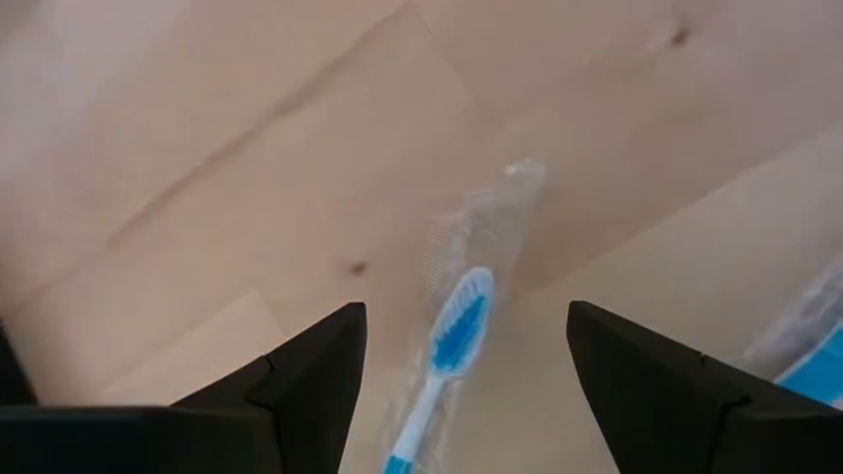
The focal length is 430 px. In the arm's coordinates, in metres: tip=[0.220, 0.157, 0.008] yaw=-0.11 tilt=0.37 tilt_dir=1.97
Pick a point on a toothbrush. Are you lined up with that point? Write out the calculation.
Toothbrush: at (457, 333)
Where the gripper would land: (471, 301)
Error right in the image ≈ -0.004 m
Error up in the image ≈ -0.010 m
Image right, in the arm's axes = (cos(yaw), sin(yaw)) = (cos(-0.11), sin(-0.11)) = (0.994, -0.110)
Image up, in the arm's axes = (-sin(yaw), cos(yaw)) = (0.110, 0.994)
Move = error right · image right + error up · image up = -0.004 · (0.994, -0.110) + (-0.010) · (0.110, 0.994) = (-0.005, -0.010) m
Target = tip + move = (0.220, 0.157) + (-0.005, -0.010) = (0.215, 0.147) m
Distance to move = √((-0.005)² + (-0.010)²) = 0.011 m
Lined up (within 0.02 m)? 0.011 < 0.02, so yes
